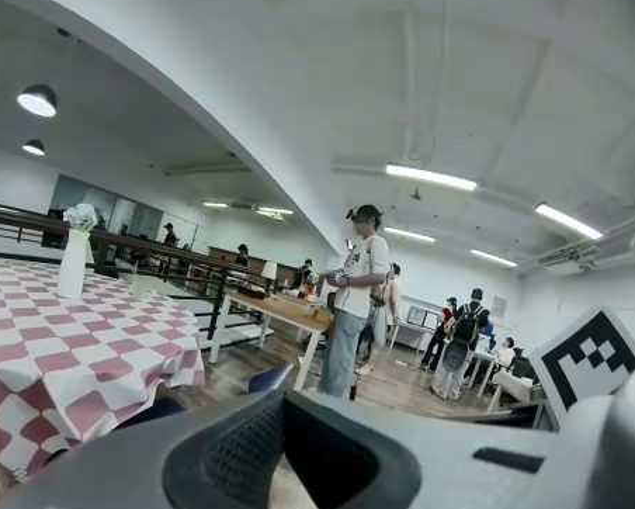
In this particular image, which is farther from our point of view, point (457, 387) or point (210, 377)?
point (457, 387)

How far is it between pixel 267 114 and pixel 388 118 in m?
1.722

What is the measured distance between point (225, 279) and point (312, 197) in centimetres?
234.3

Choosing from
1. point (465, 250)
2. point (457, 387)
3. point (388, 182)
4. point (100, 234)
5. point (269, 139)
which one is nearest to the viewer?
point (100, 234)

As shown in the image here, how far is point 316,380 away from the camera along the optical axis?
210.7 cm

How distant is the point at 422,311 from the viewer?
563.0 centimetres

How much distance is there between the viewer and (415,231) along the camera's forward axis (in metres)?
5.823

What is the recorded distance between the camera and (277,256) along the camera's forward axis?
6.105 meters

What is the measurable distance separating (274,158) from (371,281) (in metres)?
1.903

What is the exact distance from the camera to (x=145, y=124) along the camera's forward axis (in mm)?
3377

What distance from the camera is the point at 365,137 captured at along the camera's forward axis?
336.4 cm

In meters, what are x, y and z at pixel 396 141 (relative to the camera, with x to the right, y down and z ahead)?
(1.294, -1.828, 3.282)

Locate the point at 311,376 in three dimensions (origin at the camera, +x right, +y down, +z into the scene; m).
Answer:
(-0.040, 1.371, 2.160)

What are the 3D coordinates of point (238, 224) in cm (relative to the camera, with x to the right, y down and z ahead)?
(-244.6, -99.6, 636.8)

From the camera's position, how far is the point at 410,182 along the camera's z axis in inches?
162.87

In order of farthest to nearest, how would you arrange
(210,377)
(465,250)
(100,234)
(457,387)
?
(465,250)
(457,387)
(210,377)
(100,234)

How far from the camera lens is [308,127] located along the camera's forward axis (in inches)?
126.74

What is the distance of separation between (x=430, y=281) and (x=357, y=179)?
141.74 inches

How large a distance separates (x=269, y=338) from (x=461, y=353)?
120.57 inches

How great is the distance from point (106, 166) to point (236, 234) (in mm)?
4140

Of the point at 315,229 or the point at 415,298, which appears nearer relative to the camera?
the point at 315,229

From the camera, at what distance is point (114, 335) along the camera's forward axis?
0.373m

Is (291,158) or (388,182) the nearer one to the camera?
(291,158)
